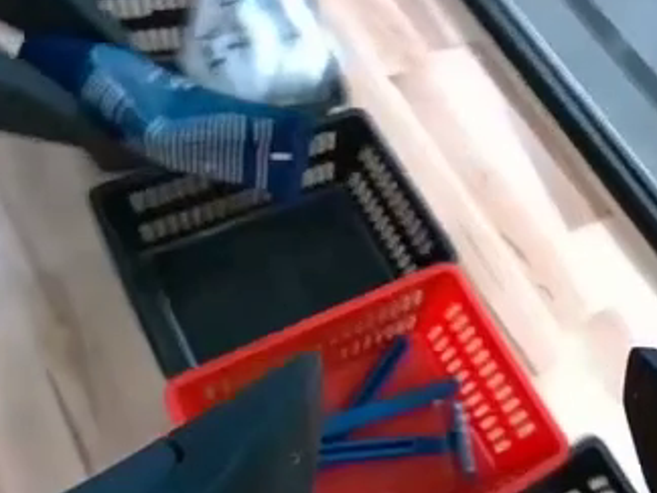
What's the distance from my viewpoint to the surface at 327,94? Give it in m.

0.40 m.

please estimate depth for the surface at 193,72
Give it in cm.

41 cm.

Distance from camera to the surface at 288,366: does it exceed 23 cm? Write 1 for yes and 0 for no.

0

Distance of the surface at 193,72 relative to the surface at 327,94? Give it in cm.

8 cm.

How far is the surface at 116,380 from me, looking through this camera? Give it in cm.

35 cm.

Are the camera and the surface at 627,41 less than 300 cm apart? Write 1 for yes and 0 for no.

1

